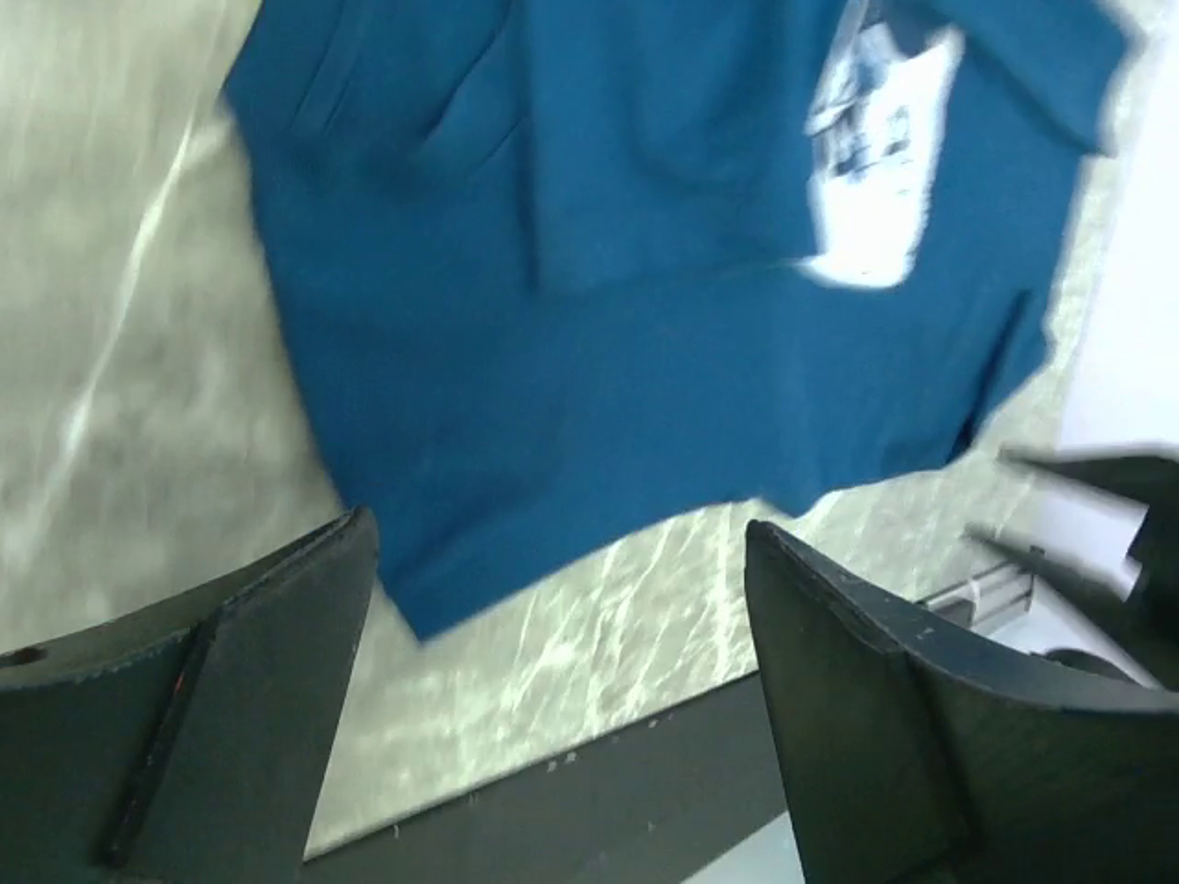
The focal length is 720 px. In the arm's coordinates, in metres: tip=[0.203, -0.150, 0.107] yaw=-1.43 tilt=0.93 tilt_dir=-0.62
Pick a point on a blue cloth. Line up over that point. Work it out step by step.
Blue cloth: pixel (623, 266)
Where the gripper would land: (360, 445)
Gap right in the image: about 0.102 m
Gap up in the image: about 0.051 m
Image right, in the arm's axes = (cos(yaw), sin(yaw)) = (cos(-1.43), sin(-1.43)) = (0.140, -0.990)
Image up, in the arm's axes = (-sin(yaw), cos(yaw)) = (0.990, 0.140)
Move = gap right * image right + gap up * image up = 0.102 * (0.140, -0.990) + 0.051 * (0.990, 0.140) = (0.065, -0.094) m
Goal = tip + move = (0.203, -0.150) + (0.065, -0.094) = (0.268, -0.244) m
Distance to move = sqrt(0.065^2 + (-0.094)^2) = 0.114 m
Lined up before the move (within 0.02 m)? 0.114 >= 0.02, so no
